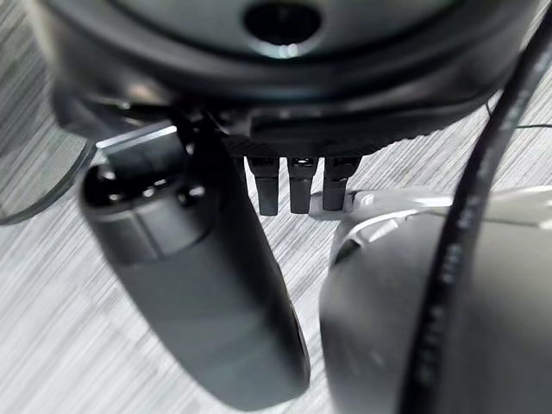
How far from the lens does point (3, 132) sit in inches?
24.03

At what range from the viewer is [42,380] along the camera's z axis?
0.678 meters

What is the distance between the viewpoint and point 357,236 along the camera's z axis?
0.135 metres

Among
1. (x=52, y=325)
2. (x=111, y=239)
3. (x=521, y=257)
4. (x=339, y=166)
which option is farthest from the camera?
(x=52, y=325)

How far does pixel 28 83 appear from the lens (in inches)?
23.07

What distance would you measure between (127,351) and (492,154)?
79.8cm

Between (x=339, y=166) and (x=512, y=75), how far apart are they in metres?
0.074

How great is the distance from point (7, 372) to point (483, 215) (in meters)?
1.090

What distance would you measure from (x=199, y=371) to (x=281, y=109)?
73 mm

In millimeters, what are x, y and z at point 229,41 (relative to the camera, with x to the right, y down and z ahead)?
(-8, -31, 47)

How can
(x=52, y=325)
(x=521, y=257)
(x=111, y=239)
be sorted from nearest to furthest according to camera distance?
(x=111, y=239), (x=521, y=257), (x=52, y=325)

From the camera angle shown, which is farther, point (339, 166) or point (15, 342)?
point (15, 342)

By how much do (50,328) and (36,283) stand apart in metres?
0.120

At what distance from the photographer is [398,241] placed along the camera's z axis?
10.1cm

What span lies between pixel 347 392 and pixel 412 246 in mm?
53

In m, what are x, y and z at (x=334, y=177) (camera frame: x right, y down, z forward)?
(0.034, -0.022, 0.148)

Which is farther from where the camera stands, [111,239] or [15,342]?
[15,342]

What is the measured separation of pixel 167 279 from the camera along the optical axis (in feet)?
0.179

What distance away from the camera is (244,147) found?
0.086 metres

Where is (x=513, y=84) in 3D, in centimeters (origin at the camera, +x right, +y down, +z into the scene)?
(6.4, -3.5, 6.9)

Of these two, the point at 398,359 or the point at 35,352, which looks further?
the point at 35,352

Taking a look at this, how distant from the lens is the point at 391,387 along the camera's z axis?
63 mm

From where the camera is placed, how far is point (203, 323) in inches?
2.49
